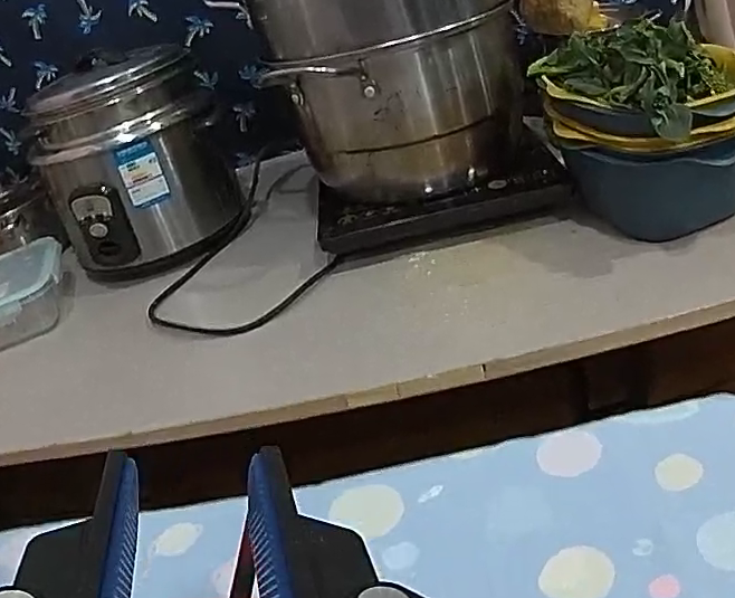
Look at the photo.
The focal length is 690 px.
Q: Compute the depth of the surface at 693,353 in camera coordinates.
A: about 68.7 centimetres
Q: Could you estimate how far the surface at 440,94 is from the camera?
A: about 66.0 centimetres
Q: quick q: the surface at 609,401 farther from cam than the surface at 734,259? (yes/no)
A: yes
